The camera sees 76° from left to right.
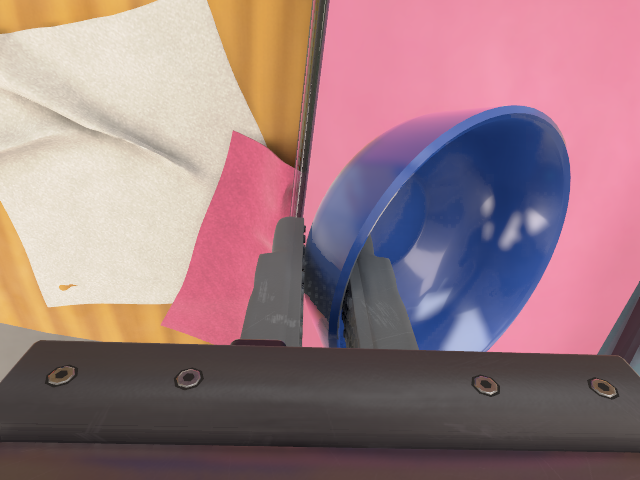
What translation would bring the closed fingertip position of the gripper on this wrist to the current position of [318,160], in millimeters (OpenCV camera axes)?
(-2, -61, 153)

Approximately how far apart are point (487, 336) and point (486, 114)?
4.25 inches

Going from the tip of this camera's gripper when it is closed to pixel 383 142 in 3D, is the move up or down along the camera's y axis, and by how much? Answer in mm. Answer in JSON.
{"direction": "up", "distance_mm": 30}

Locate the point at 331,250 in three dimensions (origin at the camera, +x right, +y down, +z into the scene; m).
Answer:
(0.003, 0.003, 0.118)

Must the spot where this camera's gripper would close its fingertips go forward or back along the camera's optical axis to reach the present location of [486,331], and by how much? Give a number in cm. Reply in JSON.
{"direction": "forward", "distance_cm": 2.0}

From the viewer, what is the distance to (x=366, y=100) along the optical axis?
0.30m

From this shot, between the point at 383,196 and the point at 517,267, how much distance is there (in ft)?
0.35

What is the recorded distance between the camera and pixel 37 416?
0.06 m

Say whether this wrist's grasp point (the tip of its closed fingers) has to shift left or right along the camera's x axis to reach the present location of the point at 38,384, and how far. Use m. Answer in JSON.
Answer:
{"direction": "left", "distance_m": 0.046}

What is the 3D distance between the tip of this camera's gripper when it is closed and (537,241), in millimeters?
94

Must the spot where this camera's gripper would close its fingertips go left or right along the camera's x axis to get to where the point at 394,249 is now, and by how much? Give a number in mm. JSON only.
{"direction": "right", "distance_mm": 33}

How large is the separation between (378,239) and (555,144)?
74 millimetres

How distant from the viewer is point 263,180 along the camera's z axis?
0.34m

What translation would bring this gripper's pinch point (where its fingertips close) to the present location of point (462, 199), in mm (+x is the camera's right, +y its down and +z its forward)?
(64, -18, 22)

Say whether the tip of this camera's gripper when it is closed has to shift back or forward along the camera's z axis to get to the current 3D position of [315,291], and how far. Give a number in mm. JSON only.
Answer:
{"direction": "back", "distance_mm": 36}

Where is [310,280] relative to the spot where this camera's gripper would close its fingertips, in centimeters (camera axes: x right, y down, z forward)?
(-0.4, 1.3, -3.2)

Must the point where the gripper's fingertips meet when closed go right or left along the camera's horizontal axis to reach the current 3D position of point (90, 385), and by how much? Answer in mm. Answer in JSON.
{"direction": "left", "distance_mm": 38}

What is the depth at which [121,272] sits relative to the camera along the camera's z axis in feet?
1.26

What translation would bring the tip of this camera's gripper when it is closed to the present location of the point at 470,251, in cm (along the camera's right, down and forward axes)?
(7.1, 0.5, 3.1)

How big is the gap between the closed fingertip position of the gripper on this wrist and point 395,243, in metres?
0.04
